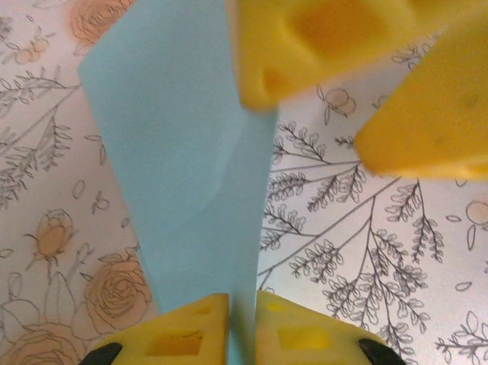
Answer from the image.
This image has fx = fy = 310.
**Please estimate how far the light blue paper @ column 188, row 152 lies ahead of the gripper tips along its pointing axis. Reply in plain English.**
The light blue paper @ column 188, row 152 lies ahead of the gripper tips, along the gripper axis, by 58 millimetres.

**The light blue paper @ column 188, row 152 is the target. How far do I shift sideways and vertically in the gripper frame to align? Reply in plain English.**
Aligning the claw with the light blue paper @ column 188, row 152 in the gripper frame takes 21 millimetres left and 29 millimetres up.

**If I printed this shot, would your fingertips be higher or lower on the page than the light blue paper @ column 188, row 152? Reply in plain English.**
In the shot, the fingertips appear lower than the light blue paper @ column 188, row 152.

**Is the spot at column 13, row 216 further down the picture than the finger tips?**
No.

